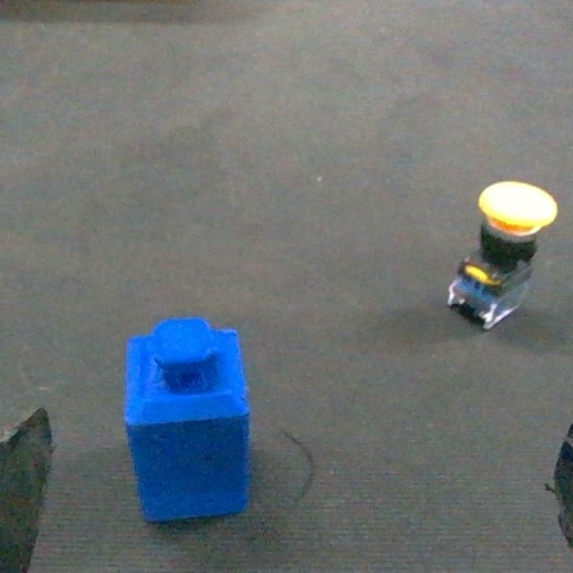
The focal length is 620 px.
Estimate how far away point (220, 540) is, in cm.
26.1
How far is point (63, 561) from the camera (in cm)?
25.3
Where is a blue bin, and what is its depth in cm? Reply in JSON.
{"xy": [187, 410], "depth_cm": 22.6}
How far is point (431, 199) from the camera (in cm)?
49.0
